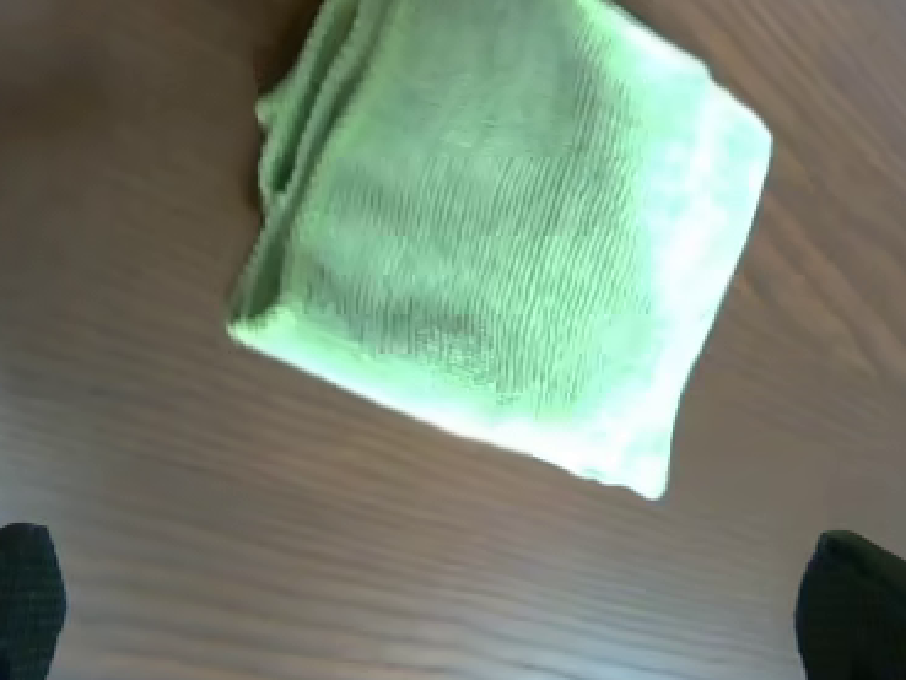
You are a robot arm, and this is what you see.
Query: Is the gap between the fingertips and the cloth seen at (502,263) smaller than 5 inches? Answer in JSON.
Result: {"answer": true}
